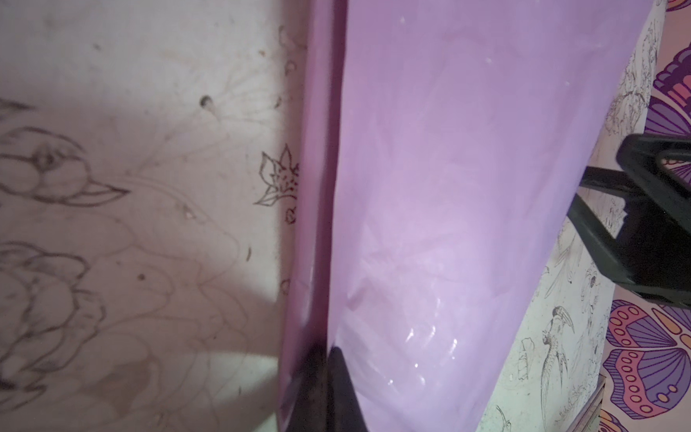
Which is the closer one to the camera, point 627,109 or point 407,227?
point 407,227

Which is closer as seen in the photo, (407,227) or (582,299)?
(407,227)

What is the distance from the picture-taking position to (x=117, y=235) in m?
0.057

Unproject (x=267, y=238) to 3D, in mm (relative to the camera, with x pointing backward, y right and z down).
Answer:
(-79, -24, 6)

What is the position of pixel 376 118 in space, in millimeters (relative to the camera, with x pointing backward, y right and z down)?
(-81, 9, -28)

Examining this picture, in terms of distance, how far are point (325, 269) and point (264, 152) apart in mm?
40

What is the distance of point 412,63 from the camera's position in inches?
3.16

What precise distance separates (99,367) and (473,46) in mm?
137

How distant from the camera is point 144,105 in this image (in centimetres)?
5.6

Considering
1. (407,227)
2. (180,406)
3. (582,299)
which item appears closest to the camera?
(180,406)

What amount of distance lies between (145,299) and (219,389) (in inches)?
1.35

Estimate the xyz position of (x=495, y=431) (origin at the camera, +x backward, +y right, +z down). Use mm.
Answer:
(-221, 118, 159)

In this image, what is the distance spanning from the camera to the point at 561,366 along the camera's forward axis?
326mm

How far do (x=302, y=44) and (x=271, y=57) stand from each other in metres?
0.010

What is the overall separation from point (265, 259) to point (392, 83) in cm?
6.3

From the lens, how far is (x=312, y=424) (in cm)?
6.1

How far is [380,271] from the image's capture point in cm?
9.9

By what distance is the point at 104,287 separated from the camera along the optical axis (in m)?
0.056

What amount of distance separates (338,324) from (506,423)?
0.234 meters

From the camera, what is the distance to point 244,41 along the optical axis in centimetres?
6.7

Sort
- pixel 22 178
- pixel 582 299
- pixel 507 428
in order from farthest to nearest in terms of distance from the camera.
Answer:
1. pixel 582 299
2. pixel 507 428
3. pixel 22 178

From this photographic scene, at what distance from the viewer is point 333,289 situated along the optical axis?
0.092 m

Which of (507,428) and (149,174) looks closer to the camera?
(149,174)
